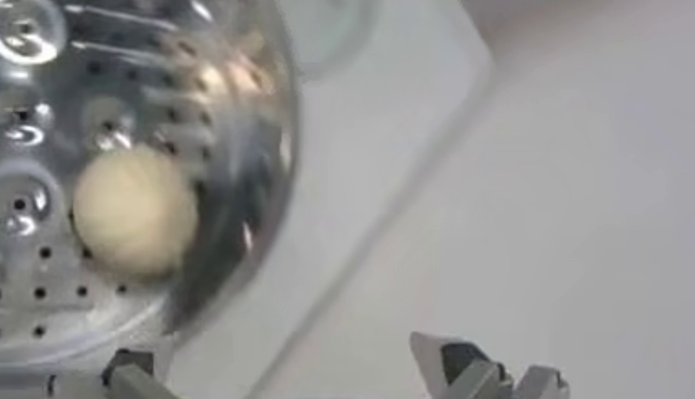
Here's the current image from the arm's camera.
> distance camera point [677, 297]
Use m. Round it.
Roughly 0.44 m from the viewpoint.
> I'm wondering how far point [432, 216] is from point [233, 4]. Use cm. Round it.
It comes to 40 cm.
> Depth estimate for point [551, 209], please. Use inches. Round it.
Point [551, 209] sits about 24 in away.
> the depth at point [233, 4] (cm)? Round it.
I'd say 36 cm.
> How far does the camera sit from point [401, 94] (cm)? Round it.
It's about 70 cm away.
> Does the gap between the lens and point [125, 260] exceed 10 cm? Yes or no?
yes
